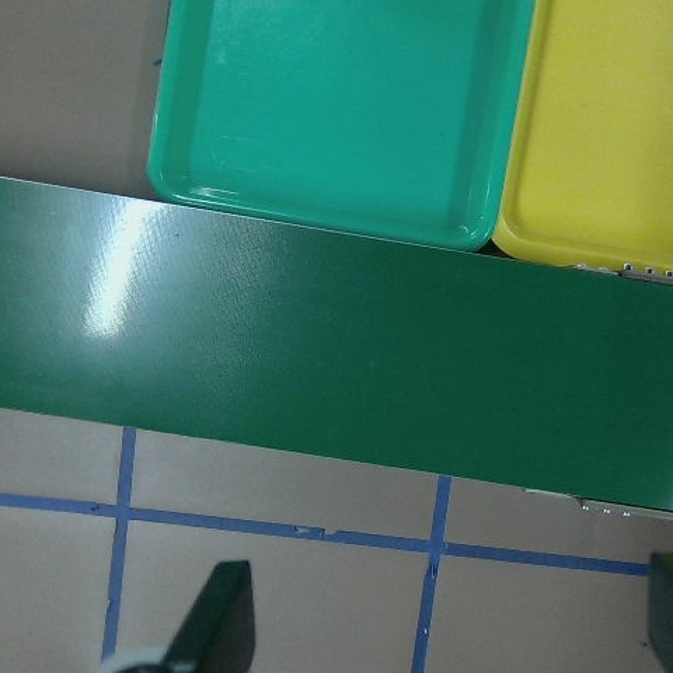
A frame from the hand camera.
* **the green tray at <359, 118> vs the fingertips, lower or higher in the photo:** Higher
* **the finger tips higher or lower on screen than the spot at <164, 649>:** Higher
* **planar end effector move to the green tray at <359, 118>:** Left by 4.2 centimeters, up by 18.2 centimeters
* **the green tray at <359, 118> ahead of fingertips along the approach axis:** 34.6 centimeters
